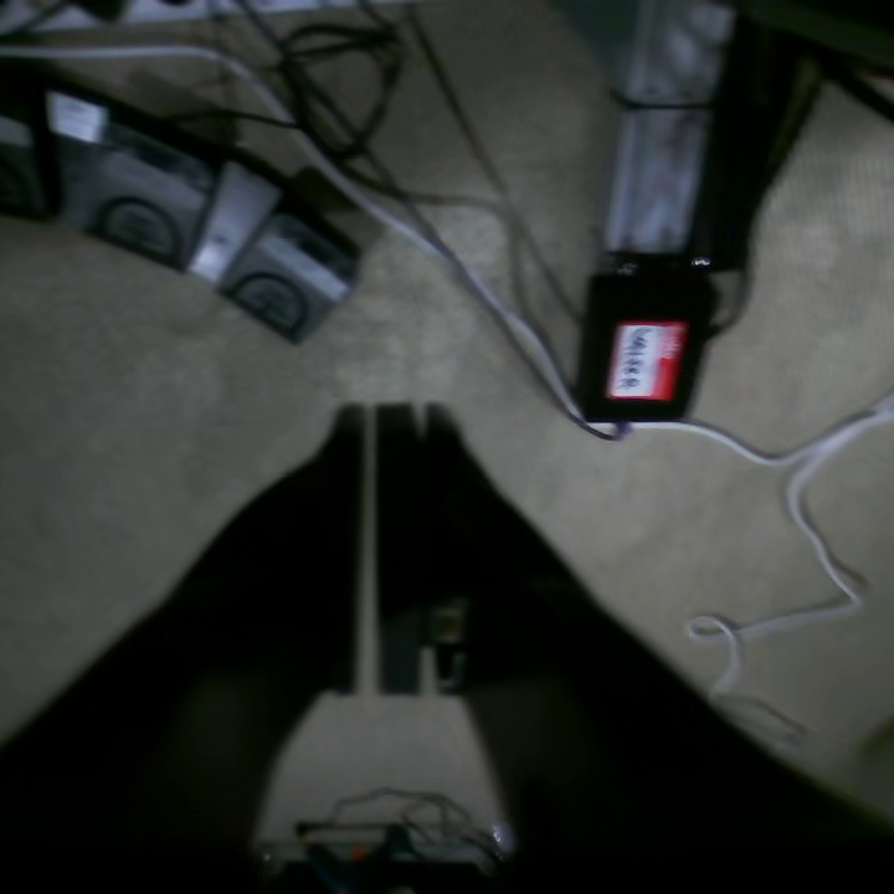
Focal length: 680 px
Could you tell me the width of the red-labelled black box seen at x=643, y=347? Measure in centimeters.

10.0 cm

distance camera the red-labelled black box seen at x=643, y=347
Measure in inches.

22.3 in

